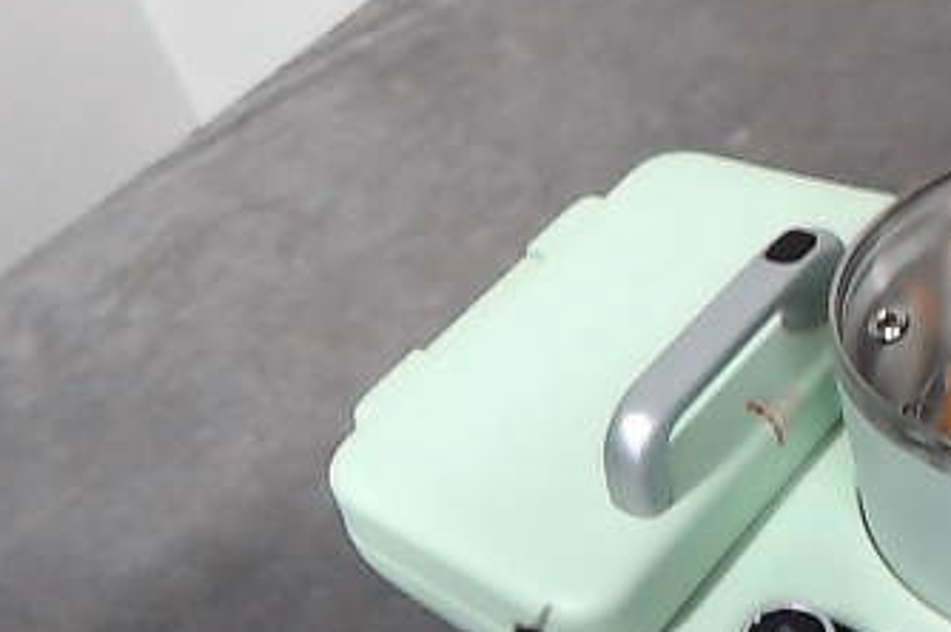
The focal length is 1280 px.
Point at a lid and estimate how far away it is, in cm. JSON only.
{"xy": [474, 471], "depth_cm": 51.6}
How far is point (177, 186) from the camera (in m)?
0.95
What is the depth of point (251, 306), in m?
0.81
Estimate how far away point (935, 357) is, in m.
0.45
